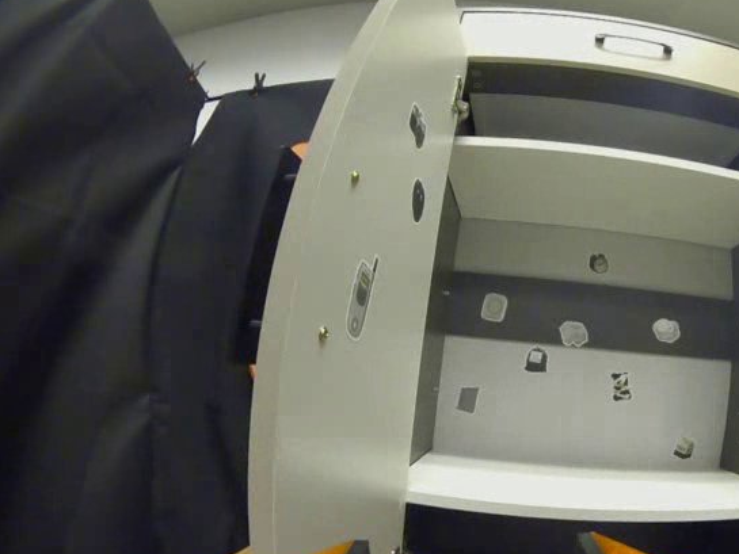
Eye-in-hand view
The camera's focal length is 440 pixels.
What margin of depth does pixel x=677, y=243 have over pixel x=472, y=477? 12.9cm.
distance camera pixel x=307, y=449 18.8cm.
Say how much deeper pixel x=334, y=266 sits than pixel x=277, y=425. 4.9cm.
